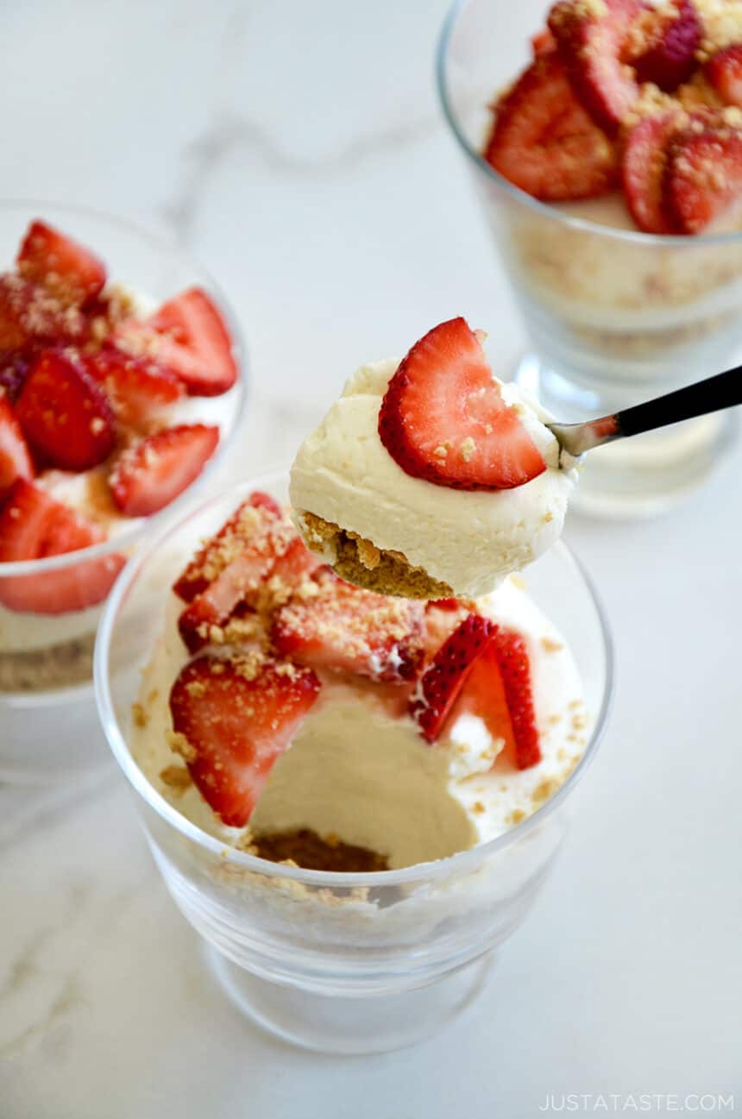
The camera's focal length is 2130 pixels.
[request] In the real world, how wide is the red strawberry @ 455,417 in inches? Answer in JSON.
[reply] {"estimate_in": 1.0}
[request] What does the glass dessert cup @ 342,918 measure across in inches? Answer in JSON.
[reply] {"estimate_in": 3.3}
[request] please estimate depth for the sliced strawberry @ 237,726
Use inches. Answer in JSON.
[reply] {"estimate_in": 13.7}
[request] how long is the graham cracker crust @ 371,562
Use inches. Answer in JSON.
[reply] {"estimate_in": 1.0}
